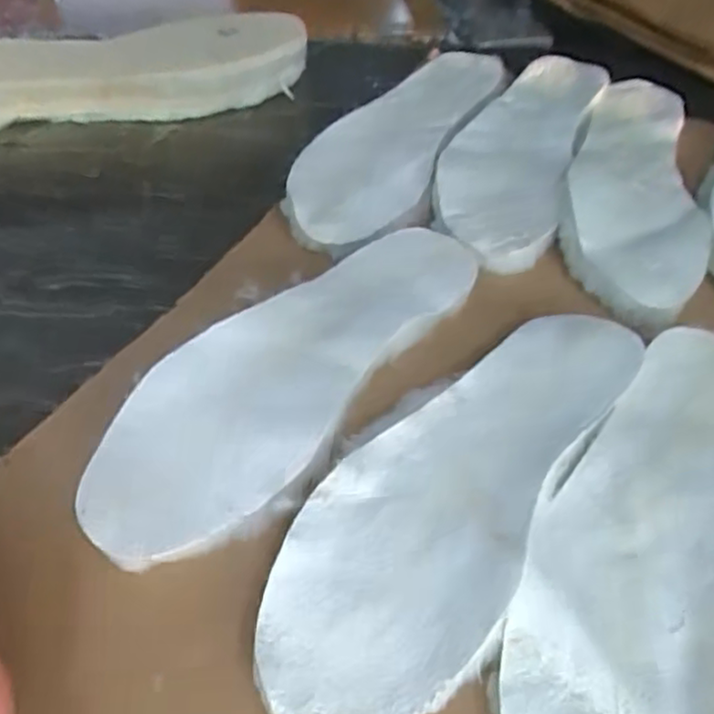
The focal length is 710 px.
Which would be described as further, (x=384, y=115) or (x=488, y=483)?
(x=384, y=115)

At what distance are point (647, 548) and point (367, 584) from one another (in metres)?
0.118

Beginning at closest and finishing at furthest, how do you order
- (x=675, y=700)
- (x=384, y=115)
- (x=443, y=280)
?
(x=675, y=700) → (x=443, y=280) → (x=384, y=115)

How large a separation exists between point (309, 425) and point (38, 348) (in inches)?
6.49

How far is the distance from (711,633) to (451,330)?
19.5 cm

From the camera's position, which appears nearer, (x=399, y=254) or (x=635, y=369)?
(x=635, y=369)

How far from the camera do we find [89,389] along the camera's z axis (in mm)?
360

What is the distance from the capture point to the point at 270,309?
37.9cm

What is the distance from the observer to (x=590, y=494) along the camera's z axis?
31.1 cm

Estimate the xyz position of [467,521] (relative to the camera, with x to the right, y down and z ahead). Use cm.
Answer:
(4.6, 6.8, 29.3)

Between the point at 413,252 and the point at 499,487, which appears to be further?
the point at 413,252

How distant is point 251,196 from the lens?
19.07 inches

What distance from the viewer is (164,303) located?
1.354 ft

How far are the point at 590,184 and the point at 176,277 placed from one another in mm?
271

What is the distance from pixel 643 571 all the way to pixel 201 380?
0.213 m

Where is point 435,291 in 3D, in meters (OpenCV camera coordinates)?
(0.042, -0.035, 0.387)

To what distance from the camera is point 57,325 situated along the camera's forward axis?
1.312ft

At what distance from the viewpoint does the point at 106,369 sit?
37.3cm

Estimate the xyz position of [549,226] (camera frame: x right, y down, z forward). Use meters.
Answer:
(0.117, -0.079, 0.434)

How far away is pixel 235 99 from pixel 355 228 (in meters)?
0.195

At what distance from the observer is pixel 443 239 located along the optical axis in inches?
16.62

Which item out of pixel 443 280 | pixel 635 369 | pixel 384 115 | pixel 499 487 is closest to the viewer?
pixel 499 487

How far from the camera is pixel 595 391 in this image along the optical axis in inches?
13.63
